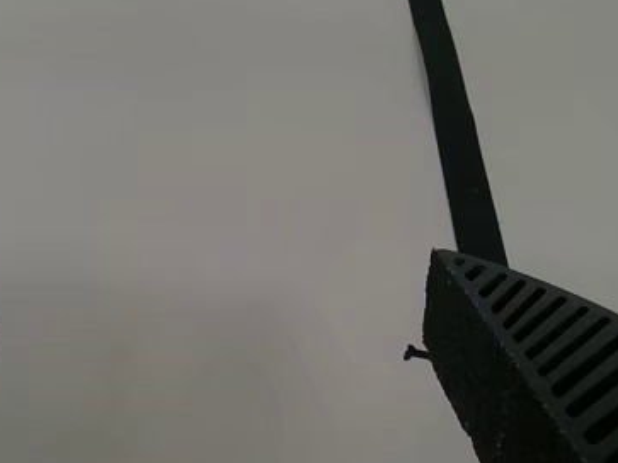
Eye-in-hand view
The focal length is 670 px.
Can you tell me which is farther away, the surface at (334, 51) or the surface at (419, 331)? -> surface at (334, 51)
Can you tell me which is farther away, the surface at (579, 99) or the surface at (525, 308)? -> surface at (579, 99)
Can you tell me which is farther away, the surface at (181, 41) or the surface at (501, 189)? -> surface at (181, 41)
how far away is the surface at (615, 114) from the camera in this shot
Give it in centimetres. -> 43.1
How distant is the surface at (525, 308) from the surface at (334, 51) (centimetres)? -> 38.4
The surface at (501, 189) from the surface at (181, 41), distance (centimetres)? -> 23.5
